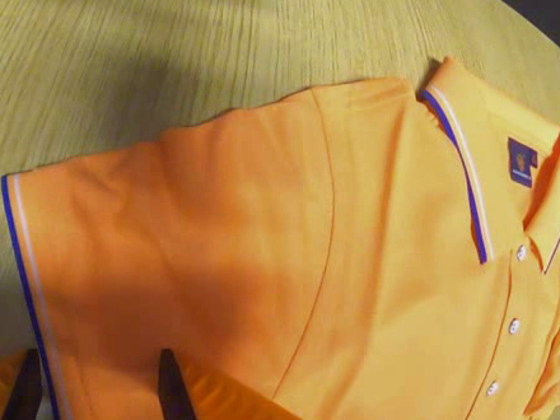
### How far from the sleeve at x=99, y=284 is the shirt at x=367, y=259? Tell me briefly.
11.0 cm

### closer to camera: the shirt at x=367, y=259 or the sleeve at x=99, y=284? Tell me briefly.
The sleeve is nearer the lens.

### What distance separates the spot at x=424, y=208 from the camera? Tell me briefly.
Around 18.1 cm.

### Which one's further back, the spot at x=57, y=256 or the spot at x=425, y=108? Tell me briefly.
The spot at x=425, y=108 is farther.

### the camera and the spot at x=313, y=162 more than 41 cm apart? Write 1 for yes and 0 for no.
0

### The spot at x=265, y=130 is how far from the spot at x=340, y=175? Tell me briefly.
They're about 4.0 cm apart.

